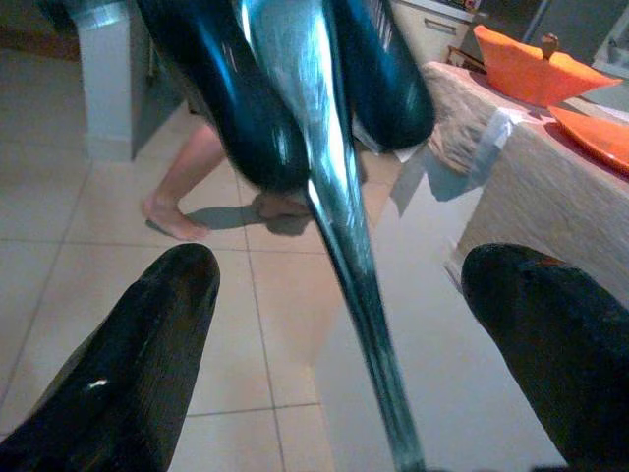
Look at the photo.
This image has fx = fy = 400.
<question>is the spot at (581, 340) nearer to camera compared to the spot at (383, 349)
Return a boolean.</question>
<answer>true</answer>
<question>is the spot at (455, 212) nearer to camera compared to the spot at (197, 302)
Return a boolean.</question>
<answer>false</answer>
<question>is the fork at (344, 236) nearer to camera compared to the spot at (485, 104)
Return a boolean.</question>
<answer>true</answer>
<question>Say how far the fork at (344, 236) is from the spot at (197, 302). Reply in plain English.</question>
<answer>They're about 3.5 centimeters apart.</answer>
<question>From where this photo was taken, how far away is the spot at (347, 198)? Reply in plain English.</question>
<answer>Estimated at 8.5 centimeters.</answer>
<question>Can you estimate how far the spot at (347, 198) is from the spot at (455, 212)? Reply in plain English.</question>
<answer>The distance is about 50.7 centimeters.</answer>
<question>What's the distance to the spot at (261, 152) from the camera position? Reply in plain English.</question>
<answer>Roughly 7.5 centimeters from the viewpoint.</answer>
